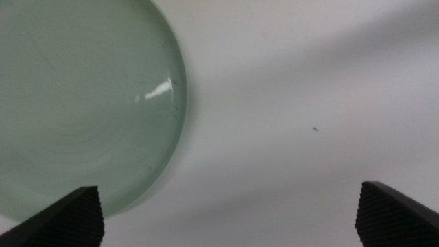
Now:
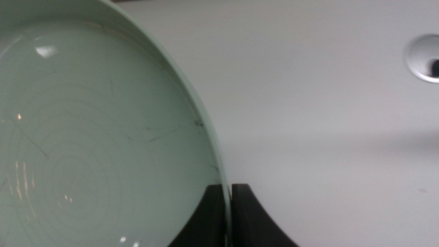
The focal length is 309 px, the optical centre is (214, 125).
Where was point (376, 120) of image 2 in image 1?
[231, 47]
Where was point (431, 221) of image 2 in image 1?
[327, 165]
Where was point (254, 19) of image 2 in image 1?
out of view
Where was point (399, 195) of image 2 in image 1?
[281, 142]
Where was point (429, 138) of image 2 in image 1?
[306, 54]
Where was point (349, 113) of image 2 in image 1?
[194, 47]
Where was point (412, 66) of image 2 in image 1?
out of view
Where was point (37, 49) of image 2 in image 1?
out of view
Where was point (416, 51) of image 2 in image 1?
out of view
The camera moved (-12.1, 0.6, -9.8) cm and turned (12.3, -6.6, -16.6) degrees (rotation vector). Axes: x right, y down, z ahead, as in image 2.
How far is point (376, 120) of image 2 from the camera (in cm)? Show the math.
Same point in image 1: (231, 47)
Lens distortion: small
With the camera's turn undone = (231, 47) rotated by (-12.3, 6.6, 16.6) degrees = (278, 126)
Shift in x = 278 − 376 = -98 px
Pixels from centre = 278 − 214 = 64 px
Depth = (focal length × move right − pixels from centre × move ahead) / shift = (309 × (-12.1) − 64 × (-9.8)) / (-98) = (-3738.9 − (-627.2)) / (-98) = -3111.7 / (-98) = 31.8 cm
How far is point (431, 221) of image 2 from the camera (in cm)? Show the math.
Same point in image 1: (327, 165)
Lens distortion: small
With the camera's turn undone = (327, 165) rotated by (-12.3, 6.6, 16.6) degrees = (349, 279)
Shift in x = 349 − 431 = -82 px
Pixels from centre = 349 − 214 = 135 px
Depth = (focal length × move right − pixels from centre × move ahead) / shift = (309 × (-12.1) − 135 × (-9.8)) / (-82) = (-3738.9 − (-1323)) / (-82) = -2415.9 / (-82) = 29.5 cm
